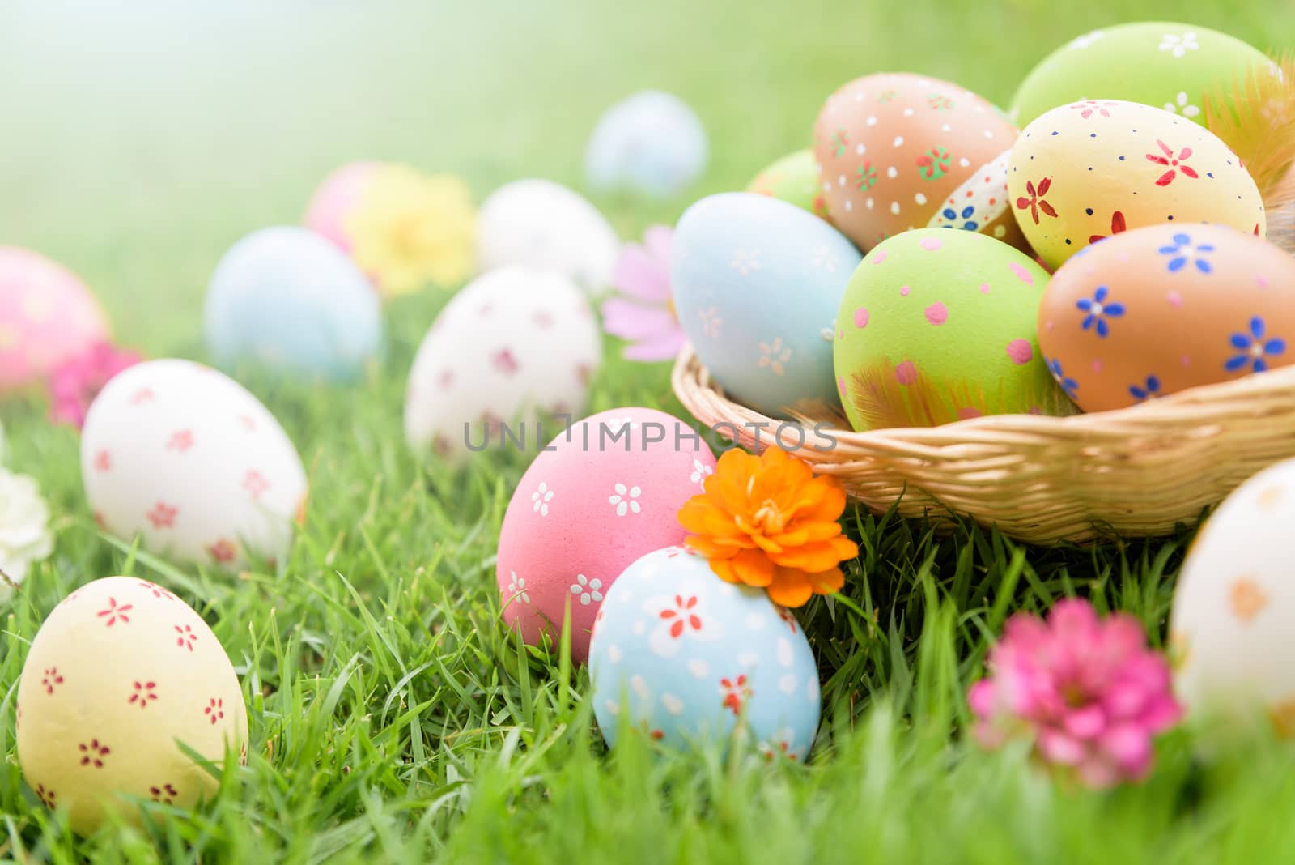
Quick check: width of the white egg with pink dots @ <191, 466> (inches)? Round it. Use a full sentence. The real-world width of the white egg with pink dots @ <191, 466> is close to 2 in.
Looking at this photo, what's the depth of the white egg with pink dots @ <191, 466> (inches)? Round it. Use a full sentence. The depth of the white egg with pink dots @ <191, 466> is 14 in.
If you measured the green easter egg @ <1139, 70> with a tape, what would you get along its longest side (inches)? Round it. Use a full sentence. In the real world, the longest dimension of the green easter egg @ <1139, 70> is about 2 in.
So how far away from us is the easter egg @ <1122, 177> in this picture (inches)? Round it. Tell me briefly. The depth of the easter egg @ <1122, 177> is 11 in.
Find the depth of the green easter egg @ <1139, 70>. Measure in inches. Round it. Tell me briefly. The green easter egg @ <1139, 70> sits 13 in from the camera.
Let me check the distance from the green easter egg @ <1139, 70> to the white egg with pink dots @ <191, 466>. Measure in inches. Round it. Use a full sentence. The white egg with pink dots @ <191, 466> lies at a distance from the green easter egg @ <1139, 70> of about 9 in.
